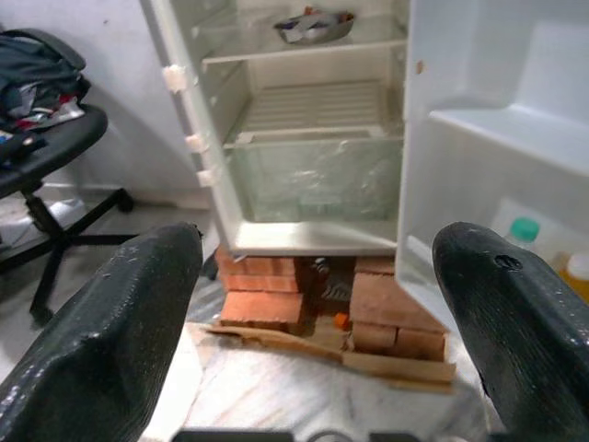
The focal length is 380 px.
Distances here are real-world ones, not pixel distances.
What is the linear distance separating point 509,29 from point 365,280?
1.822ft

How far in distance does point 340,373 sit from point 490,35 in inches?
28.97

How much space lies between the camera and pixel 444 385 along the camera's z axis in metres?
0.823

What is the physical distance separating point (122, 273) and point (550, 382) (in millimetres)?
74

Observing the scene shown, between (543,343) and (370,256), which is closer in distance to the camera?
(543,343)

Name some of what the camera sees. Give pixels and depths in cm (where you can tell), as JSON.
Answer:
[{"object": "clear crisper drawer", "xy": [317, 175]}, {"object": "black office chair", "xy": [45, 156], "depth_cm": 94.1}, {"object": "open fridge", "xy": [303, 128]}, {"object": "metal bowl", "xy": [313, 26], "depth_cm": 66.6}]

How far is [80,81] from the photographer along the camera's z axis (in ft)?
3.523

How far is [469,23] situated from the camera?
1.459 feet

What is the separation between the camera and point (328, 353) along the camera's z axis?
88.6 cm

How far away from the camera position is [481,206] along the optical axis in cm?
56.3

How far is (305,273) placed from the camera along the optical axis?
996 mm

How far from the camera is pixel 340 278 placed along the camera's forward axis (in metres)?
1.074

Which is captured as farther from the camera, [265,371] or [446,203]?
[265,371]

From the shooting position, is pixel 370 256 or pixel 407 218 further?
pixel 370 256

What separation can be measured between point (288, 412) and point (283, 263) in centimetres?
33.1

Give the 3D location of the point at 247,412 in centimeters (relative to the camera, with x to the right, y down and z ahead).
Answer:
(-11.0, 42.2, 83.3)

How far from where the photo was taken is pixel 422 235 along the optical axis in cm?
62.2

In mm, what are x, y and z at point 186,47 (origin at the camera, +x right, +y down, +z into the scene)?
(-194, -305, 658)
